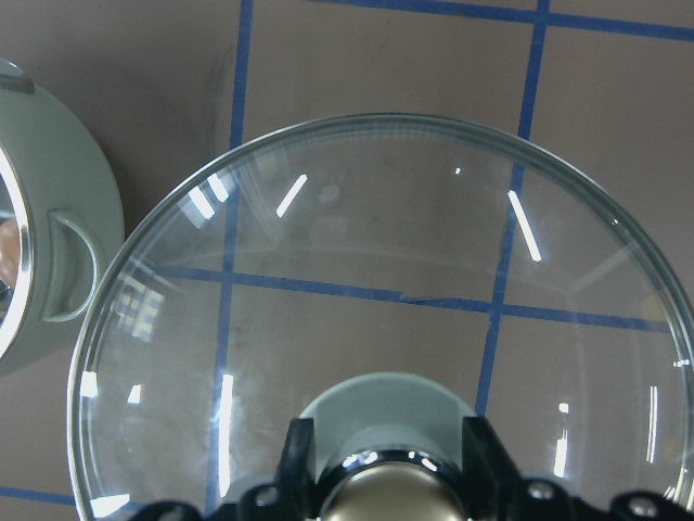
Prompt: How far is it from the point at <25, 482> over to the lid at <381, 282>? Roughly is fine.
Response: ~399 millimeters.

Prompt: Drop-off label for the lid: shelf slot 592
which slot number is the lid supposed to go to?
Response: Shelf slot 592

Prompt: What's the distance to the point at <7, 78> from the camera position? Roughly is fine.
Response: ~343 millimeters.

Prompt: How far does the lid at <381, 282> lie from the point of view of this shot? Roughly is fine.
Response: ~423 millimeters.

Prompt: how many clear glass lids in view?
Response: There is one clear glass lid.

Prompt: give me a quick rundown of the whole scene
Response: A clear round glass lid fills most of the view, with its knob at the gripper's dark jaws at the bottom. A pale green pot with a side handle is partly visible at the left edge. Underneath is a brown surface marked with blue grid lines.

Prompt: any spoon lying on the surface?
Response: No, no spoon in view.

